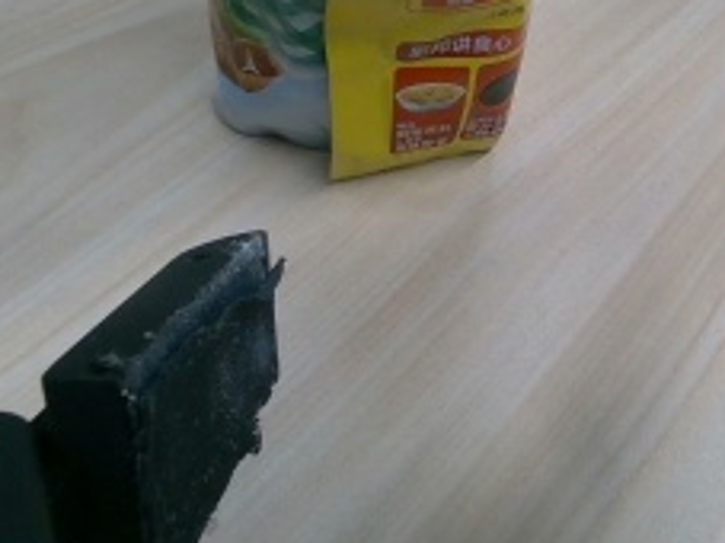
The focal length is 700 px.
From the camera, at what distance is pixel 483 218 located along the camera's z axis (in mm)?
174

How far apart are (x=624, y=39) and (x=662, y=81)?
0.068ft

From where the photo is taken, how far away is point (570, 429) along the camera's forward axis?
0.475 feet

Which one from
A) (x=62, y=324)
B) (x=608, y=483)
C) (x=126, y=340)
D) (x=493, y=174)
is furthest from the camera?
(x=493, y=174)

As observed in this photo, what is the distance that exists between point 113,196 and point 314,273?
52 mm

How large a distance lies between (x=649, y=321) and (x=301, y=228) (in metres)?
0.087

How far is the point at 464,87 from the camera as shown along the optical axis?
6.18 inches

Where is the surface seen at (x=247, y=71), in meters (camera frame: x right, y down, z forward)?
(-0.026, -0.046, 0.164)

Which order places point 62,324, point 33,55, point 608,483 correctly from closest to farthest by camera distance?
point 608,483 < point 62,324 < point 33,55

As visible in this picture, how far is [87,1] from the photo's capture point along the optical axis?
0.707 ft

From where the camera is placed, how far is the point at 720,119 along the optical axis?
0.633ft

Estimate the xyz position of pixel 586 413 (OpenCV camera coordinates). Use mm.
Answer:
(49, 31, 147)

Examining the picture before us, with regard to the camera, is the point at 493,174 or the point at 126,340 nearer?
the point at 126,340

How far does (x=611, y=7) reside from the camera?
220mm

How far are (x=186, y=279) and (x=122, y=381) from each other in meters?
0.021

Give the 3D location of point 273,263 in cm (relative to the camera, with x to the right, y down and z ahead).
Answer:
(-2.0, -0.2, 16.8)

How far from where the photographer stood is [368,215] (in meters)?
0.174

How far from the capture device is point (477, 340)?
15.6cm

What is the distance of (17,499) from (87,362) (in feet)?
0.045

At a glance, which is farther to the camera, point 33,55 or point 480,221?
point 33,55

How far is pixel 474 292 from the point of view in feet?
0.535

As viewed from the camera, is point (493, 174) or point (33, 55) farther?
point (33, 55)

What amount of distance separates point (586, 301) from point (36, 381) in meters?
0.118
